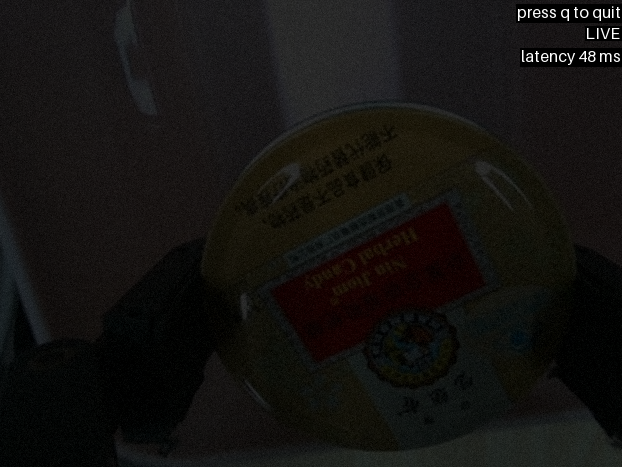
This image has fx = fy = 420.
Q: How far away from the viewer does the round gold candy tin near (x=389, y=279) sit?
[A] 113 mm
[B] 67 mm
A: [B]
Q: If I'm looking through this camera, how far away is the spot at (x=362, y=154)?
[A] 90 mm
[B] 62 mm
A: [B]
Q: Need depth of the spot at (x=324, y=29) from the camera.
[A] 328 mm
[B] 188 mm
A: [B]
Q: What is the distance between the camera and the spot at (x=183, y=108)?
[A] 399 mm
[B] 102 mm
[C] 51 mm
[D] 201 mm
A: [D]
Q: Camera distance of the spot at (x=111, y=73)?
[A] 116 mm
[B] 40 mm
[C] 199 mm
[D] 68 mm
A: [C]
